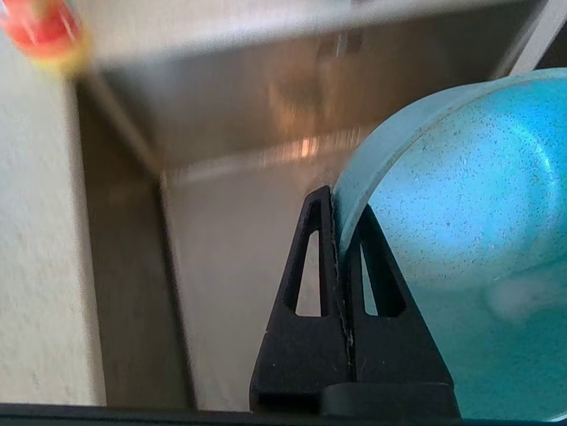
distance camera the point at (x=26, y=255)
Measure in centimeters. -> Its depth is about 25.2 cm.
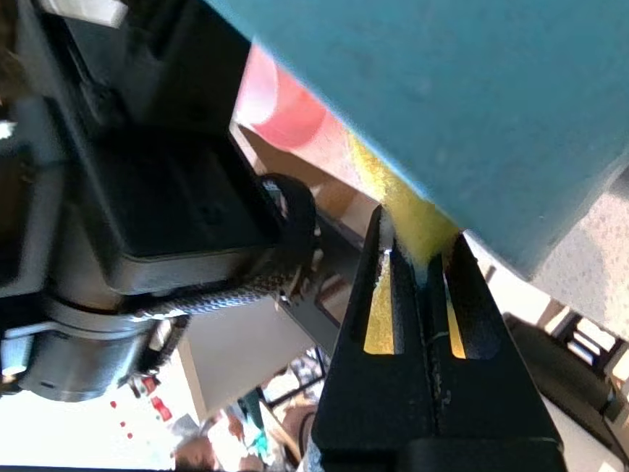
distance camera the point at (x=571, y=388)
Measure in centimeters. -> Its depth is about 46.9 cm.
